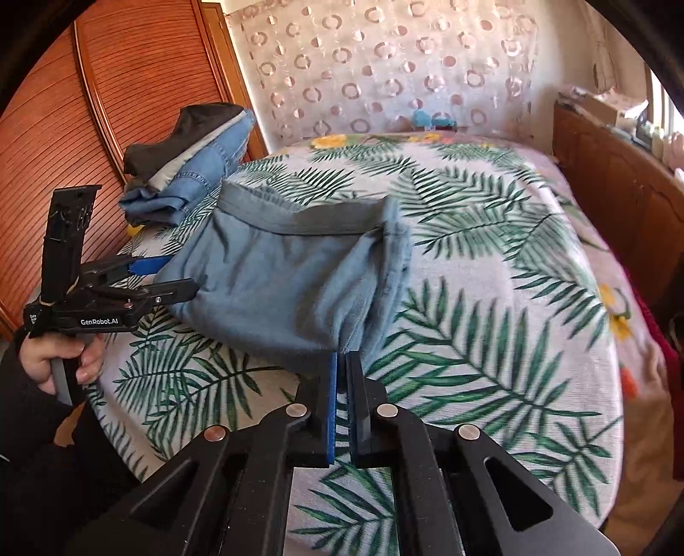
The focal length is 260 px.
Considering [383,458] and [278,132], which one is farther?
[278,132]

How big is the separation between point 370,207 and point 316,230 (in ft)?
0.154

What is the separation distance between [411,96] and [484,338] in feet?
6.606

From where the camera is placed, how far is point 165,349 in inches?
7.35

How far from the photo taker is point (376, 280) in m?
0.166

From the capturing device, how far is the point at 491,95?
1.212 meters

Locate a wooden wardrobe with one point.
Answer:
[64,150]

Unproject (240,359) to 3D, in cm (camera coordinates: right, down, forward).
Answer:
(-6.7, 4.1, 16.8)

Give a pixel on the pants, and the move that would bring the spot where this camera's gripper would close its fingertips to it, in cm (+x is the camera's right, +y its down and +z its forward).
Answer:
(278, 291), offset (-4.4, -4.0, 5.5)

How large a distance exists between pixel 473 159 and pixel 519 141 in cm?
177.4

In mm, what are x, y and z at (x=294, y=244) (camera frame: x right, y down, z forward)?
(-37, -42, 213)

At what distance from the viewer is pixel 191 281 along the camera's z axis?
19.7cm

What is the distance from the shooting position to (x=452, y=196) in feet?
0.833

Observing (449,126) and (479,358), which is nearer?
(479,358)

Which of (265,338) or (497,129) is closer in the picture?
(265,338)

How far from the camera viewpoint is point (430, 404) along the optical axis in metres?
0.122

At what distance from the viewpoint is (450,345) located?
141mm

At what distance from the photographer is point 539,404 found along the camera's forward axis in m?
0.104

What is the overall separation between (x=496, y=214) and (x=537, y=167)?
3.192 feet
